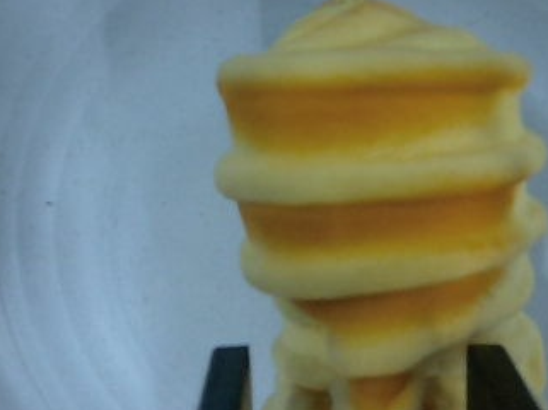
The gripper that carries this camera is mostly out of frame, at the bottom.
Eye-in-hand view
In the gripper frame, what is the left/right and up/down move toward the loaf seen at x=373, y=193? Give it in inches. right by 0 and up by 2
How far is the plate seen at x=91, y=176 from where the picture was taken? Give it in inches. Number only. 7
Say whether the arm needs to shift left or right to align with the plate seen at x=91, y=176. left
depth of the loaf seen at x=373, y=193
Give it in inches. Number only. 5
